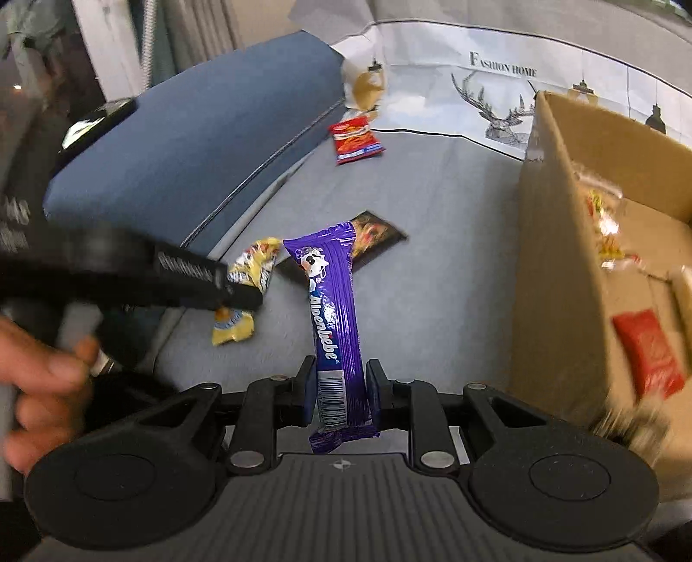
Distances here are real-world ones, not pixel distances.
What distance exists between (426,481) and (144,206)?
27.6 centimetres

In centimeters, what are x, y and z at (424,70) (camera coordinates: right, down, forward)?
(14.6, -39.9, 47.3)

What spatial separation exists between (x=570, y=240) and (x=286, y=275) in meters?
0.23

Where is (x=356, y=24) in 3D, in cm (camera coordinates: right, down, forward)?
(2.3, -47.0, 42.6)

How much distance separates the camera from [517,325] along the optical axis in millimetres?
222

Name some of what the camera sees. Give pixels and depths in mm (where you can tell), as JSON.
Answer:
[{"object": "red packet", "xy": [649, 350]}, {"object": "open cardboard box", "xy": [558, 242], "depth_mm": 148}, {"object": "yellow pack", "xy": [249, 270], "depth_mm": 233}, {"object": "deer-print pillow", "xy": [489, 100], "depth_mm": 459}, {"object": "purple Alpenliebe stick pack", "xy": [335, 311], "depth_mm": 141}]

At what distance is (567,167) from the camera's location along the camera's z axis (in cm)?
14.5

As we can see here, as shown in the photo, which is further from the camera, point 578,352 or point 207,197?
point 207,197

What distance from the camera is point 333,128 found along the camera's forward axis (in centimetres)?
47.0

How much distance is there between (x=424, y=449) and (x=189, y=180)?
0.30 meters

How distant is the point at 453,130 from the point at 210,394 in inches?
19.03

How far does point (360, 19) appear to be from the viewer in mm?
422

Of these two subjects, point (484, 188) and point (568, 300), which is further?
point (484, 188)

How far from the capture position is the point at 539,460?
0.164 ft

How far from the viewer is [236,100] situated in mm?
295

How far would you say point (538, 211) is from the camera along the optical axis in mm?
207

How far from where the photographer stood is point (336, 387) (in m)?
0.13

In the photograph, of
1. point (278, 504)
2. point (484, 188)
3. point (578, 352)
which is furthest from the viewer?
point (484, 188)
